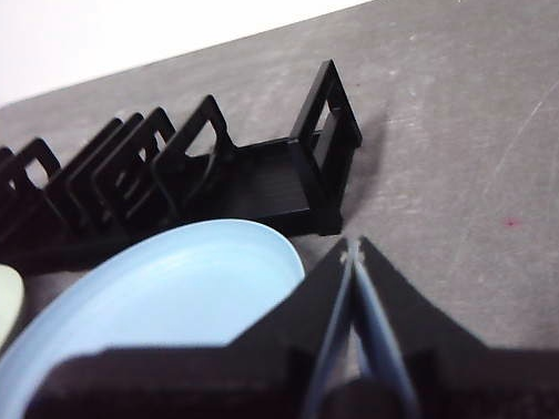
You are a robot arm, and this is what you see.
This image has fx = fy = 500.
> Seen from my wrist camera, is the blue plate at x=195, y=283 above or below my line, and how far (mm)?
Should be 133 millimeters down.
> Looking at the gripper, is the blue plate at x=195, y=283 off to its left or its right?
That's left.
